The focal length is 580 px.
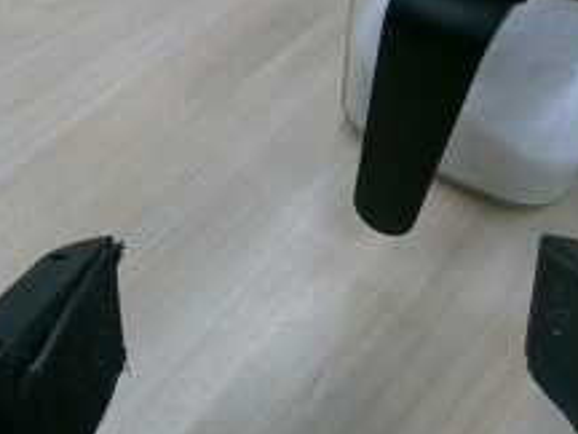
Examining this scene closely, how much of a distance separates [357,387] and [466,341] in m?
0.030

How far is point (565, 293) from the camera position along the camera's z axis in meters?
0.088

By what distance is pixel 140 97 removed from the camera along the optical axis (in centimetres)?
19.0

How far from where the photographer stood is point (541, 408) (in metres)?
0.133

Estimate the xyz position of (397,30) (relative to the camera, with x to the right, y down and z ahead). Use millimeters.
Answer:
(20, -34, 107)

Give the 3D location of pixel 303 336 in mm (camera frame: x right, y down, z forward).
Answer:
(4, 30, 143)

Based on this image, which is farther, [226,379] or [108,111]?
[108,111]

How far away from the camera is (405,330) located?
14.4 cm

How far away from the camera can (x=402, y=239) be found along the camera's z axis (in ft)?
0.522

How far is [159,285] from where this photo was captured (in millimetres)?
151

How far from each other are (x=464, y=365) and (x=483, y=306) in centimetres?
1.7

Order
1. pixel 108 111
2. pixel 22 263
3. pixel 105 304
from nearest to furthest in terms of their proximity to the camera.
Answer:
pixel 105 304 → pixel 22 263 → pixel 108 111

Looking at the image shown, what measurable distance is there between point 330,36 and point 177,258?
0.101 metres

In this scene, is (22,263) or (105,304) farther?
(22,263)

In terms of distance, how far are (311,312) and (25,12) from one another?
159 mm

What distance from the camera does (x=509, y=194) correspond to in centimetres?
15.9

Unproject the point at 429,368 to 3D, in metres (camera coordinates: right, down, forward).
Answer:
(0.034, 0.036, 0.139)

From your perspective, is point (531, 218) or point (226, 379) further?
point (531, 218)

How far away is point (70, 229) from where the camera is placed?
0.528ft

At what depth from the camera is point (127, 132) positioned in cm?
18.1

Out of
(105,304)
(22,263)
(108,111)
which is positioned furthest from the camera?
(108,111)

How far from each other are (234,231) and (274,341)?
0.034 m

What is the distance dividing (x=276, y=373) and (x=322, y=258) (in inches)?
1.33
